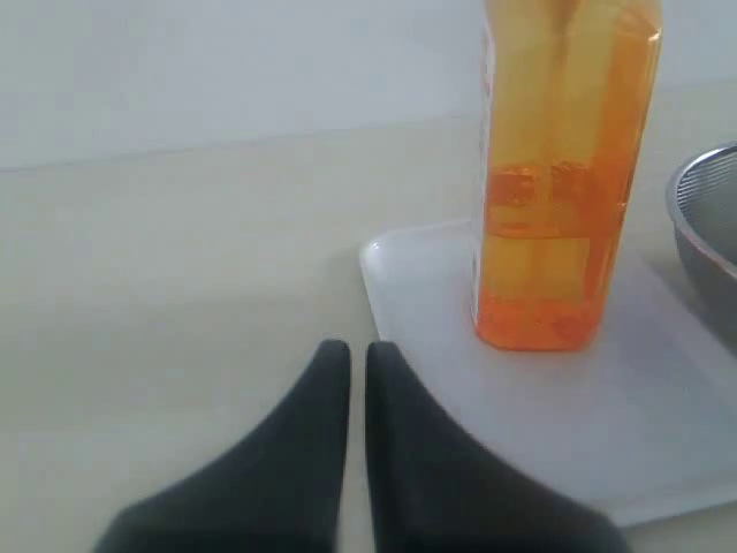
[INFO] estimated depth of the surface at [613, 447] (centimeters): 29.7
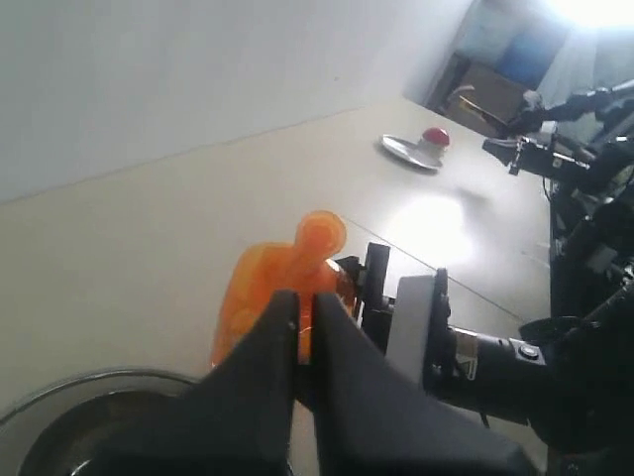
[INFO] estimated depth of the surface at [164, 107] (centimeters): 72.5
